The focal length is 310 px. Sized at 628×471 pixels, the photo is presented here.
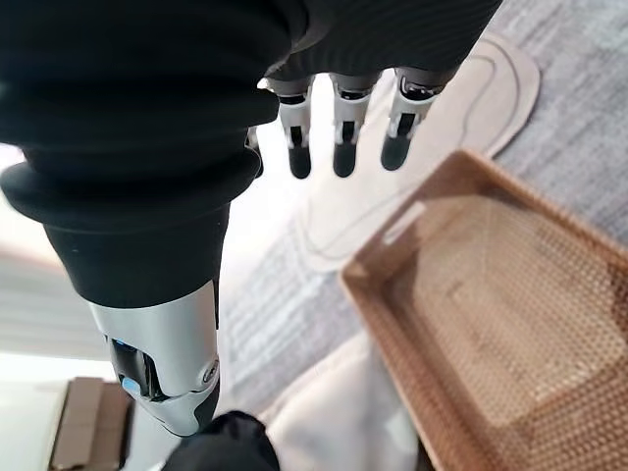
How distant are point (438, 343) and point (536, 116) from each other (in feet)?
1.550

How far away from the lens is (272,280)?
109.7cm

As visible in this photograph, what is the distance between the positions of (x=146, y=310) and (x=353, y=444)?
1.267 feet

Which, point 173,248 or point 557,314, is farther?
point 557,314

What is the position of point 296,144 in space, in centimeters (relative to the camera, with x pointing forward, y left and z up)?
(15.1, 0.2, 5.2)

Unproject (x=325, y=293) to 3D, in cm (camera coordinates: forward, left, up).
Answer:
(86.6, -6.6, -12.5)

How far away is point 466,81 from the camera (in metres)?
0.718

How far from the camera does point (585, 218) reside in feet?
1.582

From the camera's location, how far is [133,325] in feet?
0.220

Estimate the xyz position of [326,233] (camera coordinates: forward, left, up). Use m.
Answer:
(0.945, -0.076, 0.051)

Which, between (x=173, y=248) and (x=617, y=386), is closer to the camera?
(x=173, y=248)

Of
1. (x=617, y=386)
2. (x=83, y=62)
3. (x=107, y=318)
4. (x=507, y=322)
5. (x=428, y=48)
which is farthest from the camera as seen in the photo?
(x=507, y=322)

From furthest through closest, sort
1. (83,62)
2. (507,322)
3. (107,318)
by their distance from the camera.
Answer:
(507,322) → (107,318) → (83,62)

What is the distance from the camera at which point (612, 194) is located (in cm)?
46.4

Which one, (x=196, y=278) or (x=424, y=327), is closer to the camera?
(x=196, y=278)

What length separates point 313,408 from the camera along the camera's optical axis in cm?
41.1

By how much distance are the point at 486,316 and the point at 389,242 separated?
17.3cm

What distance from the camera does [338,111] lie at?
0.469 feet

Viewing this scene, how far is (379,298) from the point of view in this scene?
53.4 cm

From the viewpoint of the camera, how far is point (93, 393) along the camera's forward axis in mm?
1669

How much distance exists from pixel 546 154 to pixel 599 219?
14.8 cm

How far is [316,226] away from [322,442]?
692 mm
